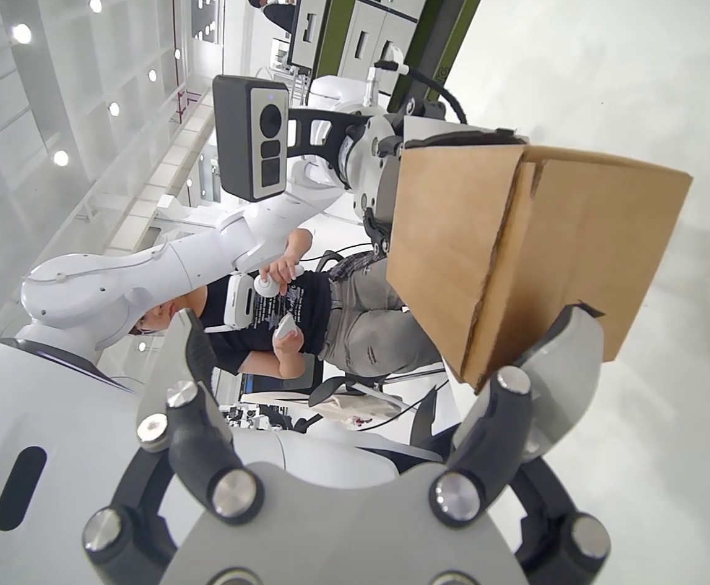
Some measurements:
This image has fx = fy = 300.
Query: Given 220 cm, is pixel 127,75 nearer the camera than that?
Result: nope
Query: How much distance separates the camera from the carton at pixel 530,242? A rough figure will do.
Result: approximately 9 cm
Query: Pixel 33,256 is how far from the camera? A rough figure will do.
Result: approximately 326 cm
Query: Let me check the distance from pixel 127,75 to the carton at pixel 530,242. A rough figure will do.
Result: approximately 635 cm
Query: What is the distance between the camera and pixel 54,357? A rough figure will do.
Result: approximately 32 cm
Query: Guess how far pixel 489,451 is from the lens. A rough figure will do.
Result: approximately 6 cm
